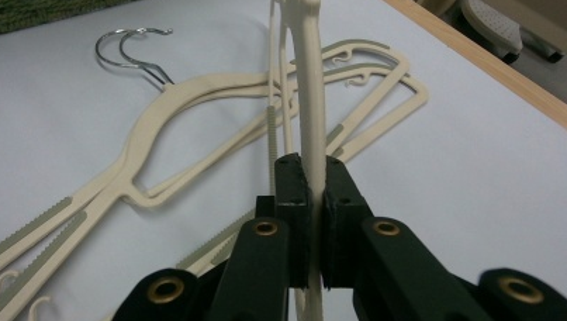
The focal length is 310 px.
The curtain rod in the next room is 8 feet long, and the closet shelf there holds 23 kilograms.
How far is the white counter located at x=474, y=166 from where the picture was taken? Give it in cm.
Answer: about 27.1 cm
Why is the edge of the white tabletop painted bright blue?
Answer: The edge isn't blue; it's a light brown, wood-like colour.
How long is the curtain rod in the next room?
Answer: 8 feet
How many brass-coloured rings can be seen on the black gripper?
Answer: There are four brass-coloured rings visible on the gripper.
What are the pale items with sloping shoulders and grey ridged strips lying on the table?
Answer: They are plastic clothes hangers.
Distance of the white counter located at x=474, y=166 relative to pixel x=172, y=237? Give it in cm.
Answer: about 25.6 cm
